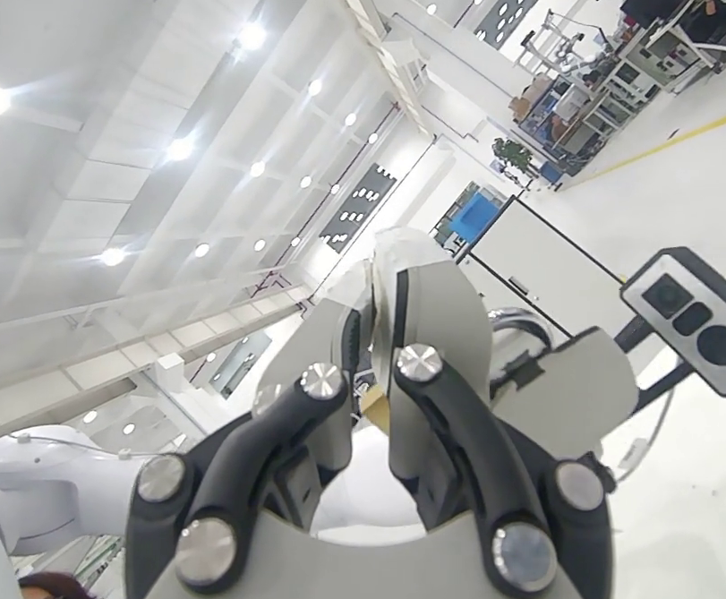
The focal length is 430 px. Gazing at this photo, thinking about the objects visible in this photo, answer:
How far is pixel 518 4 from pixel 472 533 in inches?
287.66

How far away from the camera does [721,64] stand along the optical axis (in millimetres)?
4035

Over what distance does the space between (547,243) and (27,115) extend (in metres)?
3.333

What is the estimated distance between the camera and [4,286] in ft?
11.012

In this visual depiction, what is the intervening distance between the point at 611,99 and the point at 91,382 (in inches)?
290.27

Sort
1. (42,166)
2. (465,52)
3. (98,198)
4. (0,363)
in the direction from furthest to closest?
(465,52) > (0,363) > (98,198) > (42,166)

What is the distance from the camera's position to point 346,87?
5034mm

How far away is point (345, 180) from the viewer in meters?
6.088

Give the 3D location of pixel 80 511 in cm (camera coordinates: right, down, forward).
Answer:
(-33.5, 25.4, 49.1)

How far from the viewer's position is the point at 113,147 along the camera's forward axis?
3.134 metres

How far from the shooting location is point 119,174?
3.373m

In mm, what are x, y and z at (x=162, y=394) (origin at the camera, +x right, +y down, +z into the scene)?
(-2474, 1189, 5224)

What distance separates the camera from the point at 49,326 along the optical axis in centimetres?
404.3

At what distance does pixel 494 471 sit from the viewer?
0.069 meters

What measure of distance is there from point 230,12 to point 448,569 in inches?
151.55

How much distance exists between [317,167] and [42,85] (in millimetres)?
3559

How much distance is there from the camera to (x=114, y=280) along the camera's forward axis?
14.433 feet

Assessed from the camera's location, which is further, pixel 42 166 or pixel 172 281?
pixel 172 281

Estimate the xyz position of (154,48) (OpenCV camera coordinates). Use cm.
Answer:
(-148.1, -177.8, 278.5)

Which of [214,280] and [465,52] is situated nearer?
[465,52]

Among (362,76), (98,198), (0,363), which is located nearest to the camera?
(98,198)

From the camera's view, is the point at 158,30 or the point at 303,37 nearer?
the point at 158,30

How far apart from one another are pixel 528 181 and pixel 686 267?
21.328ft
